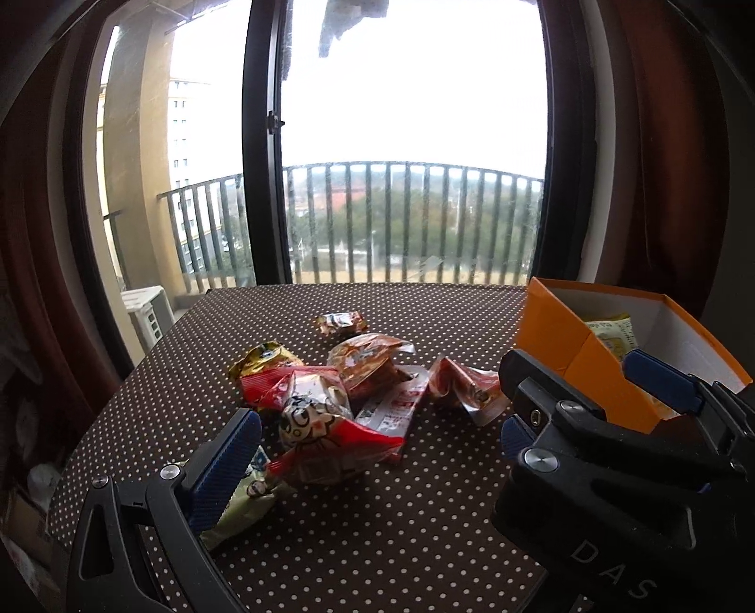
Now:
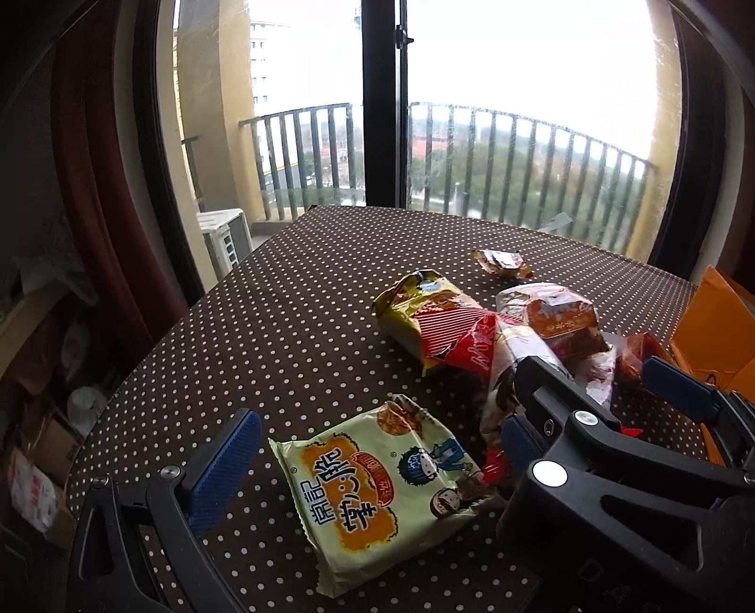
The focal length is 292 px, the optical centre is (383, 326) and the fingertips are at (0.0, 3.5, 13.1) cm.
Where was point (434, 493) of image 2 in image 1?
[249, 483]
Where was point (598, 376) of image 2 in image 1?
[404, 401]
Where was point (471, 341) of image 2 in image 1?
[276, 390]
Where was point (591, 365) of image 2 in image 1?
[400, 392]
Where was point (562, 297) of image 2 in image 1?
[371, 345]
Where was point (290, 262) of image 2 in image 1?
[187, 344]
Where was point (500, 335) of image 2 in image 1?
[290, 384]
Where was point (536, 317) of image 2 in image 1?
[348, 364]
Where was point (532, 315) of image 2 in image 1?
[346, 363]
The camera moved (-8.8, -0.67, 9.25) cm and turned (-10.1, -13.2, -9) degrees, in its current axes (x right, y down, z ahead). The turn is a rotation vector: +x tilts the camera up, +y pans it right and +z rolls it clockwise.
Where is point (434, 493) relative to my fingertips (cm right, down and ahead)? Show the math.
Match in image 1: (249, 483)
Lens distortion: too large to triangulate
Depth: about 11.1 cm
Right of the camera: about 2.2 cm
Down from the camera: about 7.3 cm
From the fingertips = (right, down, depth) - fingertips = (2.2, 7.3, 11.1) - (0.0, 3.5, 13.1) = (2.2, 3.8, -2.0) cm
Between the fingers? no
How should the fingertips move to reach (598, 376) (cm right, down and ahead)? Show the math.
Match in image 1: (404, 401)
Lens distortion: too large to triangulate
Depth: about 17.1 cm
Right of the camera: about 16.0 cm
Down from the camera: about 3.8 cm
From the fingertips = (right, down, depth) - fingertips = (16.0, 3.8, 17.1) - (0.0, 3.5, 13.1) = (16.0, 0.3, 4.0) cm
Between the fingers? no
